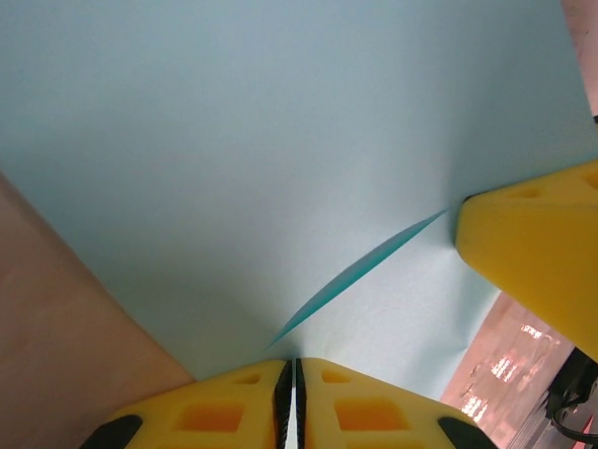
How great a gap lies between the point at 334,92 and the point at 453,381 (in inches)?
5.66

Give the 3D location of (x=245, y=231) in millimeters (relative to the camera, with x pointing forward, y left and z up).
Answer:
(71, 9, -1)

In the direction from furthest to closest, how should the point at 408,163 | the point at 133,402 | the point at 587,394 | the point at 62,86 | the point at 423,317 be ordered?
the point at 587,394 > the point at 423,317 > the point at 408,163 > the point at 133,402 > the point at 62,86

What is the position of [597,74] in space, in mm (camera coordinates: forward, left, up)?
(156, -114, 57)

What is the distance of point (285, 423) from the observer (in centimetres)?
8.8

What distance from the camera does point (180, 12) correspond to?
5.2 centimetres

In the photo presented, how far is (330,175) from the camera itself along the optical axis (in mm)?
79

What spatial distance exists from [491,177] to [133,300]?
95 mm

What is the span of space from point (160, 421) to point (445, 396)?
143mm

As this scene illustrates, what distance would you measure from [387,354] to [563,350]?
0.246 m

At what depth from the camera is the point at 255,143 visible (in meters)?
0.066

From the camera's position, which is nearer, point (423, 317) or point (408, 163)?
point (408, 163)

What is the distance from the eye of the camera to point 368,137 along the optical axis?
3.19 inches

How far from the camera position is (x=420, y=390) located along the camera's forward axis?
142 mm

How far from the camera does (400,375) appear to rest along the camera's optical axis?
0.426 ft

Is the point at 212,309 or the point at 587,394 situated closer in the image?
the point at 212,309

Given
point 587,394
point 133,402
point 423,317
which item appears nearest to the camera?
point 133,402

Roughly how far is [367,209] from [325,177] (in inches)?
0.66

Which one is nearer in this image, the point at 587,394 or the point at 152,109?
the point at 152,109

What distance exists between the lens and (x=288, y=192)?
73 mm

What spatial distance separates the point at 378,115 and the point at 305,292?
4.0 cm

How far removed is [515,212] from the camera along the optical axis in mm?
86

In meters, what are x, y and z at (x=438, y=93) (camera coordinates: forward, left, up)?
(0.089, -0.030, 0.029)
